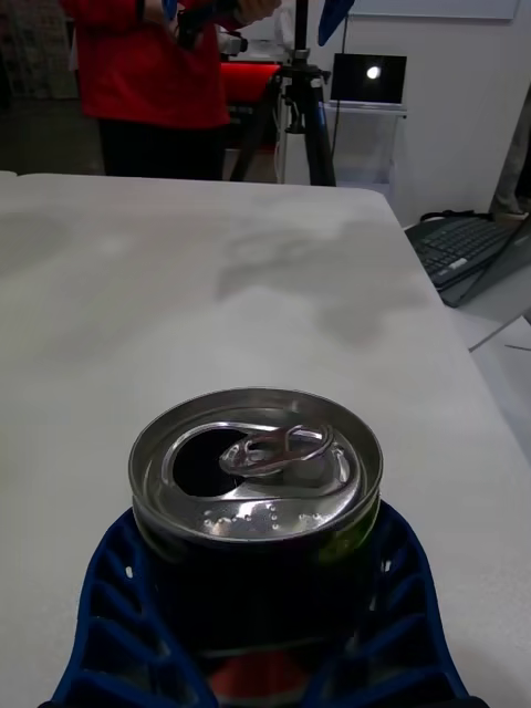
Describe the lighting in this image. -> Dim and soft, with faint shadows
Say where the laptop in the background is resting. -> On a small white stand
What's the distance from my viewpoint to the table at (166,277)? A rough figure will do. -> 41 cm
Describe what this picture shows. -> An opened drink can sits between blue gripper fingers over a white table, with a person in a red top, a tripod, a laptop and a keyboard beyond it.
